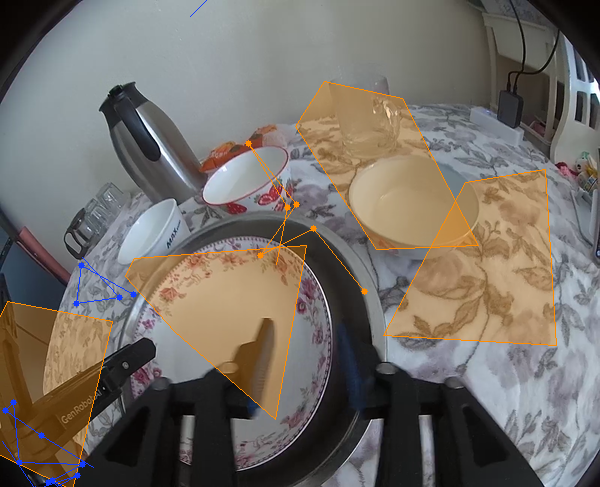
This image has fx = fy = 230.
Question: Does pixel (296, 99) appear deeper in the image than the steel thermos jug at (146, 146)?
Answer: Yes

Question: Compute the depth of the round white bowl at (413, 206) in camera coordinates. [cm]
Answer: 20.0

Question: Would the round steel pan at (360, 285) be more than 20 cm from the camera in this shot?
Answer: No

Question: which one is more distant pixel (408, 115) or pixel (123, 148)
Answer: pixel (408, 115)

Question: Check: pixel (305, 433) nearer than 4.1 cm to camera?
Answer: No

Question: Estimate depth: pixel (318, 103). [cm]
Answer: 44.1

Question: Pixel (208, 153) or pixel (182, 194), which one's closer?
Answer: pixel (182, 194)

